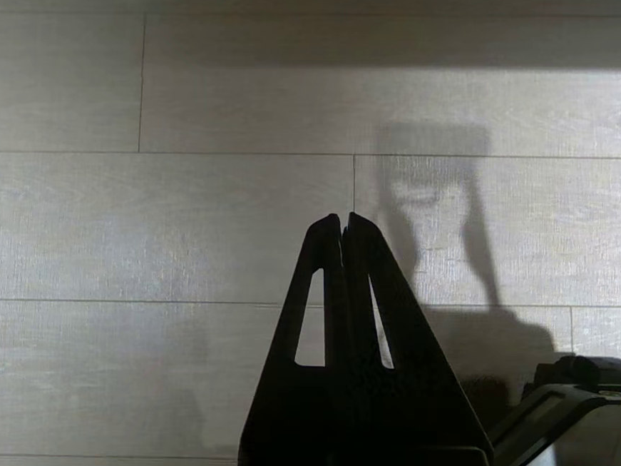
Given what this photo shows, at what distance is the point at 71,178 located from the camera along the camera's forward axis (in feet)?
1.99

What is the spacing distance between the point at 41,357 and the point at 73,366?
1.74 inches

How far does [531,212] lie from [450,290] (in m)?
0.15

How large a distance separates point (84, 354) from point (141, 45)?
41.6cm

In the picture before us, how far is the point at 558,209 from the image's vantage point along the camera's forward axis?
608 millimetres

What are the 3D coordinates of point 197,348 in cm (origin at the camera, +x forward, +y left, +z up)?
(58.4, 14.4, -14.7)

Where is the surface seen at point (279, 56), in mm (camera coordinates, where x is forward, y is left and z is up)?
(625, 42, 236)

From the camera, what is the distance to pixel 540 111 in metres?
0.62

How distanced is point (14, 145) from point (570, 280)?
2.469ft

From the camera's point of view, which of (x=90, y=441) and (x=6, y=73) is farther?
(x=6, y=73)

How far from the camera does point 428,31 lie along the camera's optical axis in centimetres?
62.9

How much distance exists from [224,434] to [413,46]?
561 mm

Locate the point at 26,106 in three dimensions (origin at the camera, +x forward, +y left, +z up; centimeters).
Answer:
(61.7, 38.2, 17.0)

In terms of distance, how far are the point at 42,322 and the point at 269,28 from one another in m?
0.49

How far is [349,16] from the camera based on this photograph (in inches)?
24.84

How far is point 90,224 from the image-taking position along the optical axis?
0.60 meters

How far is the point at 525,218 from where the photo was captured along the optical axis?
60.6 centimetres

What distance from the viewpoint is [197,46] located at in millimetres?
627

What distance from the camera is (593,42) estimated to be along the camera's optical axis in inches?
24.72

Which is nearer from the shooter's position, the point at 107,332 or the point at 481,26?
the point at 107,332
